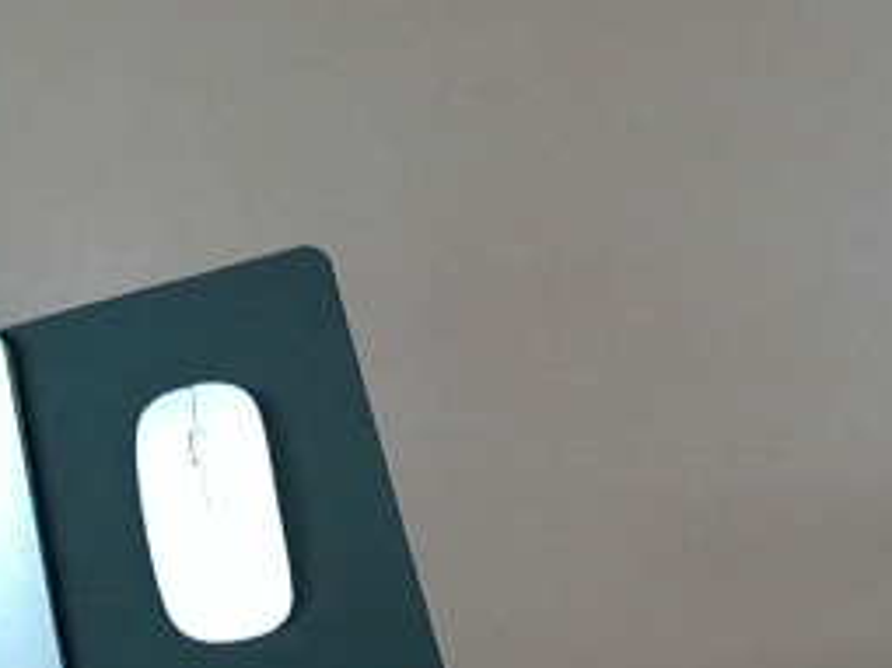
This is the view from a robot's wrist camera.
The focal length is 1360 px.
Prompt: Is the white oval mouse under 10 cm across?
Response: Yes

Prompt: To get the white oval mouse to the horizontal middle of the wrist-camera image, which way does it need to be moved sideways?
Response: Right

